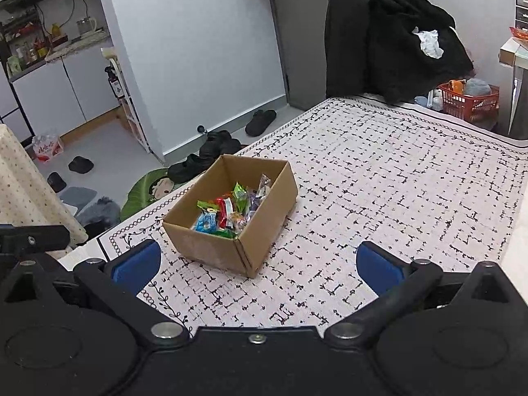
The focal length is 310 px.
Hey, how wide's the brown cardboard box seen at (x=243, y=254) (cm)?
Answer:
18.0 cm, roughly.
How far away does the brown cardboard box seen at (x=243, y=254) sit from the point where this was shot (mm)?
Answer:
The camera is 427 mm from the brown cardboard box seen at (x=243, y=254).
